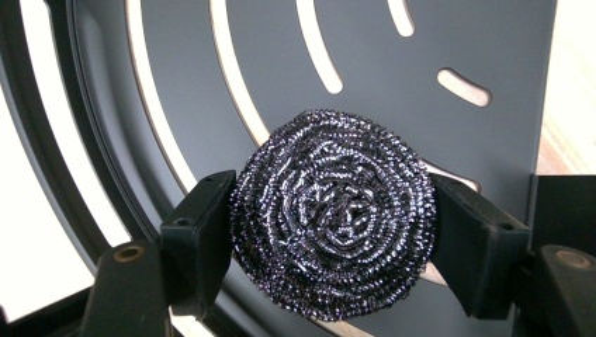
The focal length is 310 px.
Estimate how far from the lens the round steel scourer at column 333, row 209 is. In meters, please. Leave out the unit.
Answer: 0.068
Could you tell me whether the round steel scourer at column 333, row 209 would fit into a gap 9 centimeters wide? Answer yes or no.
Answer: yes
